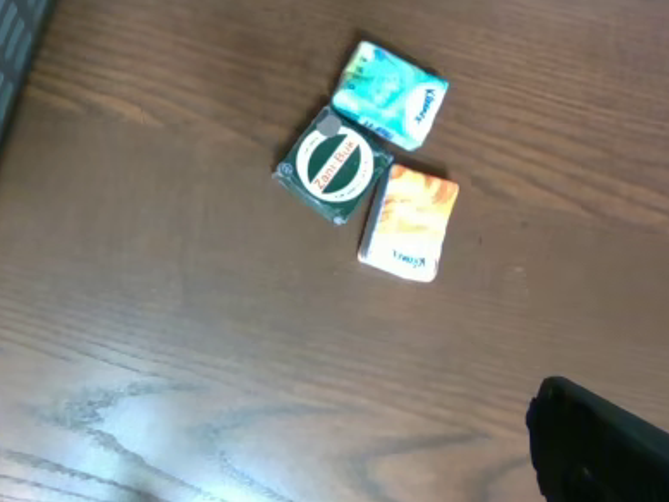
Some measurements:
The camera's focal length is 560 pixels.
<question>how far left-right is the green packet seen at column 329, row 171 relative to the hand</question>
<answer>2.1 inches right</answer>
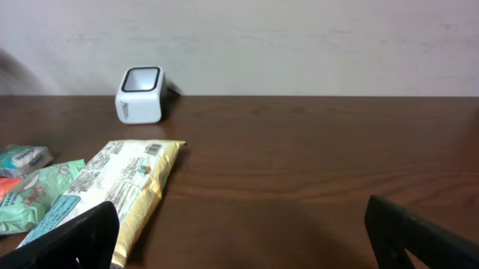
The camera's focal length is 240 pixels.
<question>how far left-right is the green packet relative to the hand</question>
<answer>9.4 inches left</answer>
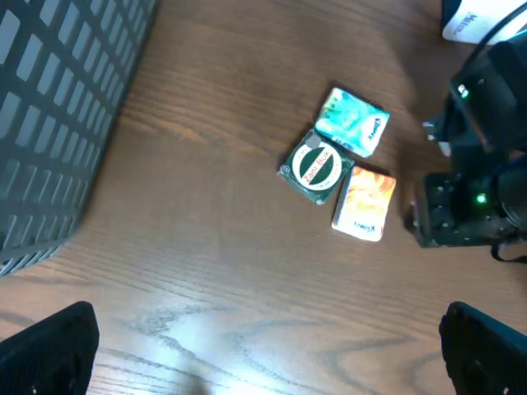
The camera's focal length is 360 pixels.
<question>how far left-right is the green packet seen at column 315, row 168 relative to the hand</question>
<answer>2.2 inches right</answer>
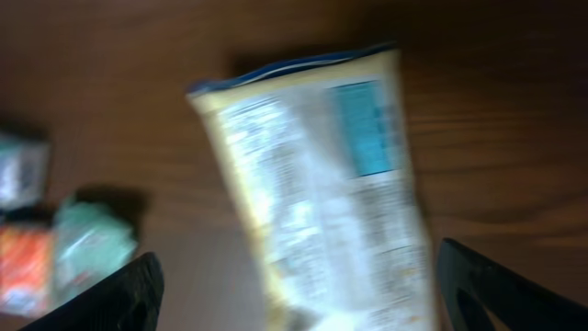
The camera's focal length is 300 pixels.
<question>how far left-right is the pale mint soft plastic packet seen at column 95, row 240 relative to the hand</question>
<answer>6.1 inches left</answer>
